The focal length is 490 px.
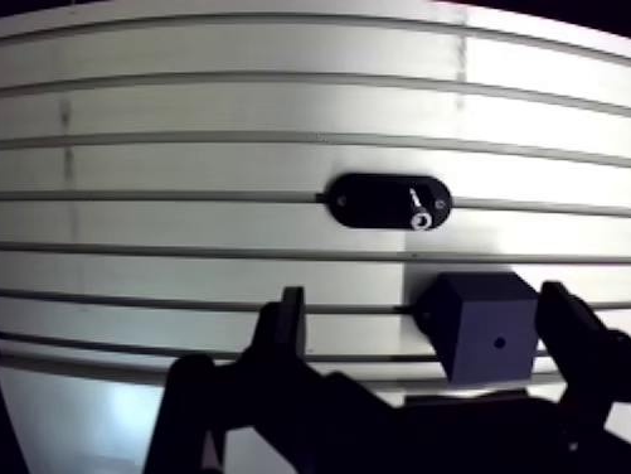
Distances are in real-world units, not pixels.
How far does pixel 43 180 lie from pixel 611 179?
1.765 feet

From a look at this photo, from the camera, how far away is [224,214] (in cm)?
40.7

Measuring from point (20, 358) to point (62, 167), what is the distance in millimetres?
218

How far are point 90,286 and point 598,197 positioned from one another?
49.3 centimetres

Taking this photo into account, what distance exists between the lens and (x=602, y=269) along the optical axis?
424 mm

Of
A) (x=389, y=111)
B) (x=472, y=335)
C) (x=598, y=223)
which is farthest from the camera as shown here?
(x=598, y=223)

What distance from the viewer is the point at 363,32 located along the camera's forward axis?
37.0cm

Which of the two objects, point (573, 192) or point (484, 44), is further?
point (573, 192)

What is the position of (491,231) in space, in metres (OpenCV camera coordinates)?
(0.157, -0.005, 0.413)

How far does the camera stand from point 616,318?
1.437 feet

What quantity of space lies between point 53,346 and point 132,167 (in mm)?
211

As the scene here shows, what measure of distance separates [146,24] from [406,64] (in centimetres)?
22.4

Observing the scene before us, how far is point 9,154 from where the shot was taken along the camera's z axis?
389 mm

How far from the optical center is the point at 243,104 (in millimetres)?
385

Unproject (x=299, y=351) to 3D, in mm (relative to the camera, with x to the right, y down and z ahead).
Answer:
(-5, 32, 135)

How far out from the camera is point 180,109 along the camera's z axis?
15.14 inches

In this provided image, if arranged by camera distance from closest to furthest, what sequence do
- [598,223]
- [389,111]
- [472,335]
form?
[472,335] → [389,111] → [598,223]

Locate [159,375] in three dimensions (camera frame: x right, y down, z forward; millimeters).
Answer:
(-154, 134, 443)

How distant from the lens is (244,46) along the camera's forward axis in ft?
1.221

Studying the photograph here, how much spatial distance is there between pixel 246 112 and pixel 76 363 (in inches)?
11.98

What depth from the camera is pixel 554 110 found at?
0.386 meters

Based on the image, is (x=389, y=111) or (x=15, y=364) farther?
(x=15, y=364)

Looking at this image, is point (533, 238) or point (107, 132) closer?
point (107, 132)
